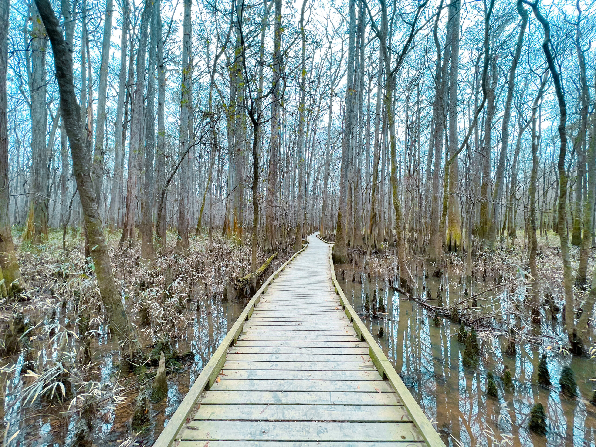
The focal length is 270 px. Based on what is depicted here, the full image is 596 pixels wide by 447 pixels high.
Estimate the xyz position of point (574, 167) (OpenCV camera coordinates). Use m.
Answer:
(6.15, -1.24, 5.93)

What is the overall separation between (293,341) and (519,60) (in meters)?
11.3

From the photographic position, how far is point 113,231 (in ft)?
52.2

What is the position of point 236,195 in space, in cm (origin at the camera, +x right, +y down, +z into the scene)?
(-286, -131, 1240)

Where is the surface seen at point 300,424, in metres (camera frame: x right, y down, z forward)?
(0.02, 1.46, 1.93)

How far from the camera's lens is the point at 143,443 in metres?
2.14

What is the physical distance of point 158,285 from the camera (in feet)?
19.5

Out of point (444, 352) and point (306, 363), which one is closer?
point (306, 363)

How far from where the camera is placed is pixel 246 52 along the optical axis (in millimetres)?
7281

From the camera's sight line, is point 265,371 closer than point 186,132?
Yes

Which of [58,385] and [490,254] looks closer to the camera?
[58,385]

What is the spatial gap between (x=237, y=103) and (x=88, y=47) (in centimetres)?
1223

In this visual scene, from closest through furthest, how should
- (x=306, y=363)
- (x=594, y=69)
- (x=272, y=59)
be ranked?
1. (x=306, y=363)
2. (x=594, y=69)
3. (x=272, y=59)

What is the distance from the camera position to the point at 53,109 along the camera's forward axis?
1780 centimetres

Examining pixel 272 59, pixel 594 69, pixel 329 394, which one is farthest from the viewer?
pixel 272 59

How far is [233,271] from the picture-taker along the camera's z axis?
827cm

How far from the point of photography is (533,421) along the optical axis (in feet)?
7.81

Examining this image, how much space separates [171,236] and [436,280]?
42.7ft

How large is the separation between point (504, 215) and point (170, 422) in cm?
2535

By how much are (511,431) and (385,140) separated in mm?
13315

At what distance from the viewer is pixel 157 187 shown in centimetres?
761

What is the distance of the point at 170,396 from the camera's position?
9.21ft

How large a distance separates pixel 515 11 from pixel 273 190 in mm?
8431
